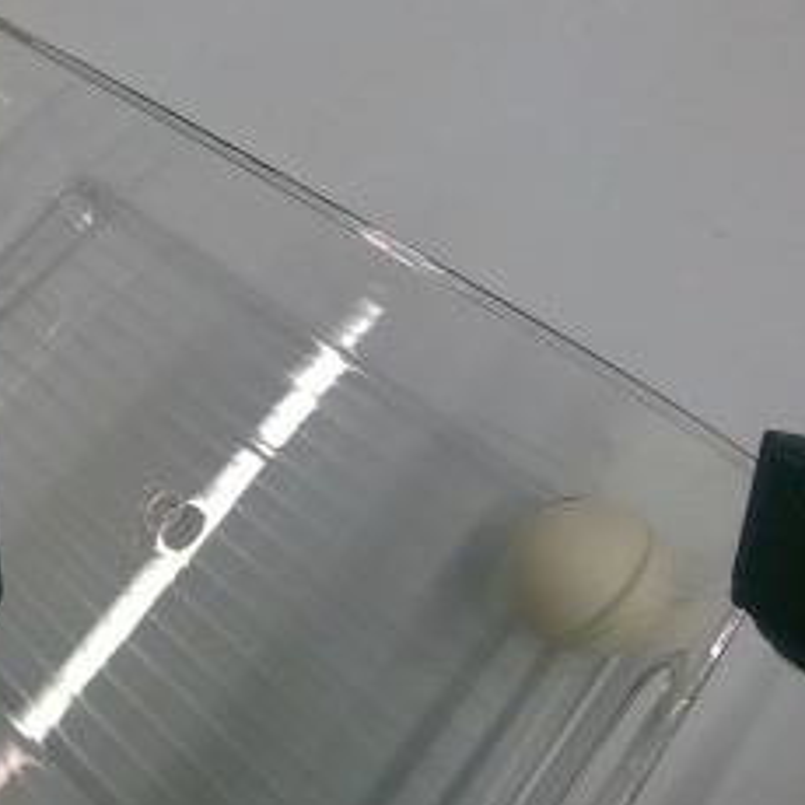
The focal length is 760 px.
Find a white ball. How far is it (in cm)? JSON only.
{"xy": [593, 572], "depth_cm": 17.9}
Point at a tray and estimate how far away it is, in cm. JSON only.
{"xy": [285, 421], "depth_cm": 24.9}
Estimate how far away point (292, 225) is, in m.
0.28
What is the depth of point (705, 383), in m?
0.24
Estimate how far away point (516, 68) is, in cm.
29.3
